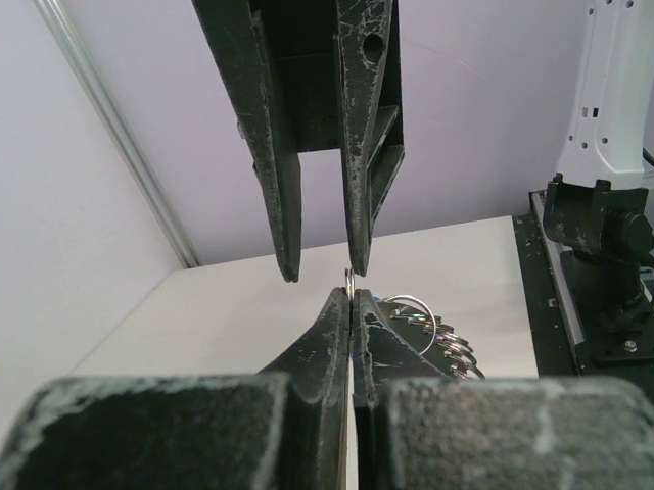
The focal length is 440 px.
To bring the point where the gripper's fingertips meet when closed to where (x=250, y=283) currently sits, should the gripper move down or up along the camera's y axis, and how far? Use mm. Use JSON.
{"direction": "down", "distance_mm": 50}

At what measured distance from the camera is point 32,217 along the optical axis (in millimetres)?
714

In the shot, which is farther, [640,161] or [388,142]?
[640,161]

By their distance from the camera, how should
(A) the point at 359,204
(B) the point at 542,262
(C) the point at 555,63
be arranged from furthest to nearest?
(C) the point at 555,63 > (B) the point at 542,262 > (A) the point at 359,204

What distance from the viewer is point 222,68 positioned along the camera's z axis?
0.159 metres

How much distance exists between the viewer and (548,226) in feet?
1.424

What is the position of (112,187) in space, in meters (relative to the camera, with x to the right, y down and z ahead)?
(-0.404, -0.109, 0.864)

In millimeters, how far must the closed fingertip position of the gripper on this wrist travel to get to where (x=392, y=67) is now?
96

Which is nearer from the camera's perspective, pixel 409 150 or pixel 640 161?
pixel 640 161

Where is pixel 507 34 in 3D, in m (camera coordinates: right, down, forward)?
(0.267, -0.312, 0.633)

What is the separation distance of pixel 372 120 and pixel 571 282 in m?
0.419

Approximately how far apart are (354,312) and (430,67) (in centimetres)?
65.6

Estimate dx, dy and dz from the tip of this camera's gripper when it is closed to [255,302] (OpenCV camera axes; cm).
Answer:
(-12.3, 7.6, 58.2)

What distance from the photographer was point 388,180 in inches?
7.70

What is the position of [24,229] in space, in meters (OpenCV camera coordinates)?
(-0.461, -0.024, 0.701)

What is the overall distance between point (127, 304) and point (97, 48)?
18.53 inches

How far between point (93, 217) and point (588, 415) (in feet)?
2.946

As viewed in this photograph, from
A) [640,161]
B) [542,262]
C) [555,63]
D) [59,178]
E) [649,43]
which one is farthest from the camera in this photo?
[59,178]

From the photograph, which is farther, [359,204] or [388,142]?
[388,142]

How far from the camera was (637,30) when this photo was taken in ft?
1.108

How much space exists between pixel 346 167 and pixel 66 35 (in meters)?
0.856

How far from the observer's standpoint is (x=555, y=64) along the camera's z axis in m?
0.635

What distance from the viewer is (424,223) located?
0.817m

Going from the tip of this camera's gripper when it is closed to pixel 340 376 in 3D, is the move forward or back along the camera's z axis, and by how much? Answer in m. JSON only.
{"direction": "back", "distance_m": 0.070}

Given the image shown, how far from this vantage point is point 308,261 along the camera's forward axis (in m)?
0.798

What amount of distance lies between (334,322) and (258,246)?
2.793 ft

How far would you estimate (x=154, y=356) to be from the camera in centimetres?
68.7
